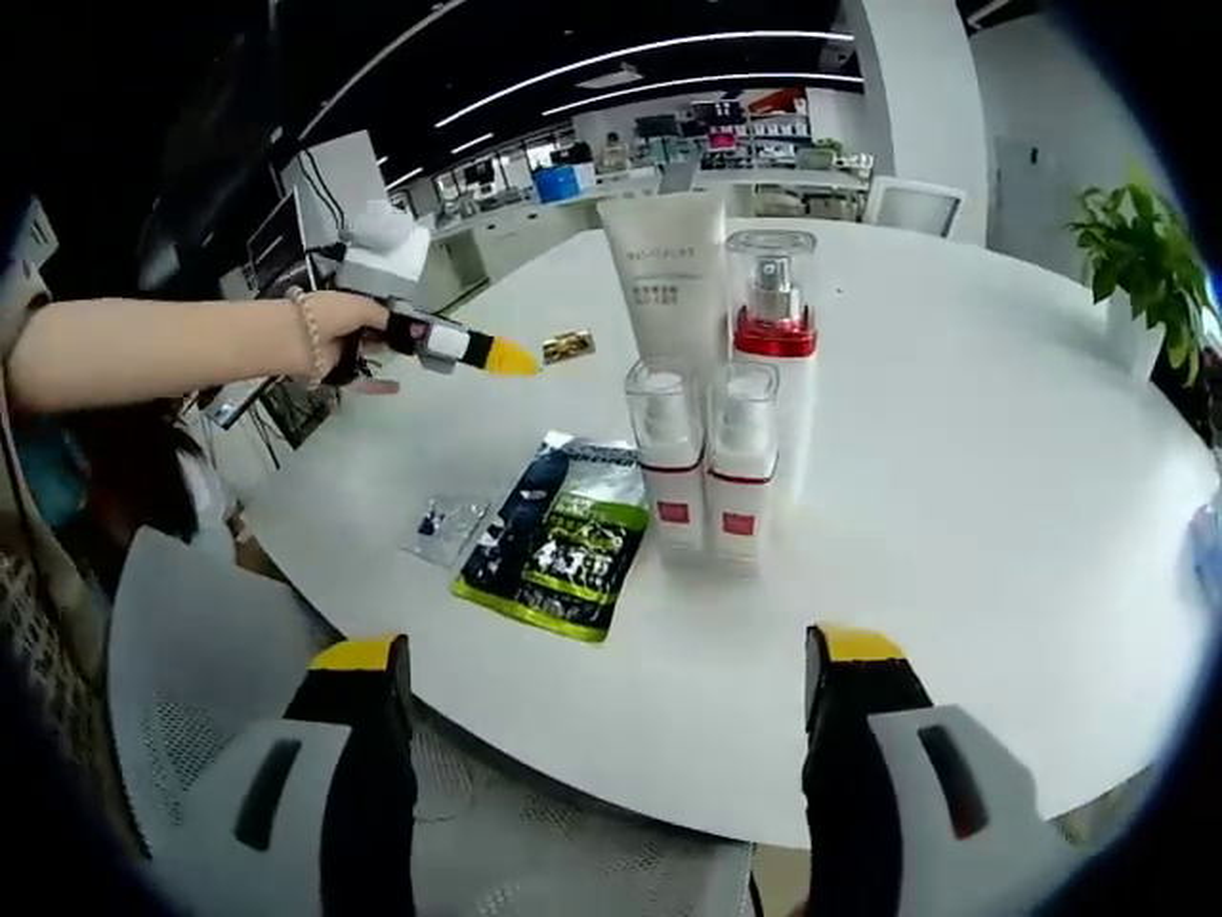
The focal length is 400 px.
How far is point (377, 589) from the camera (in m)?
0.26
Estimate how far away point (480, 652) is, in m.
0.21
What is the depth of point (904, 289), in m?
0.44
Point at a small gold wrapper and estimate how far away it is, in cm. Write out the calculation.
Location: (568, 346)
Edge pixels: (543, 352), (592, 338)
Size in the image = √((592 − 543)² + (352 − 338)²) = 51 px
True size ≈ 6.4 cm
Distance = focal length × true size / size in the image = 400 × 6.4 / 51 = 50.2 cm
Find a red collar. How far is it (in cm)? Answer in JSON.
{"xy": [774, 339], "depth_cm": 15.3}
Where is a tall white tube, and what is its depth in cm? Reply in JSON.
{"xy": [667, 268], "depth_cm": 16.4}
